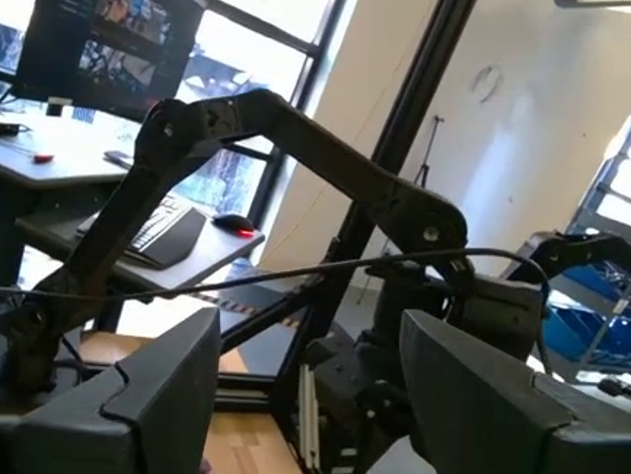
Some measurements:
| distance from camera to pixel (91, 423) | 5.4 centimeters |
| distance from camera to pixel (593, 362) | 366.2 centimeters |
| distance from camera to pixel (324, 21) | 336.8 centimeters |
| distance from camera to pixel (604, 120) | 299.8 centimeters |
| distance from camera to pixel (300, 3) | 326.8 centimeters |
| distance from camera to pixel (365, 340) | 45.5 centimeters |
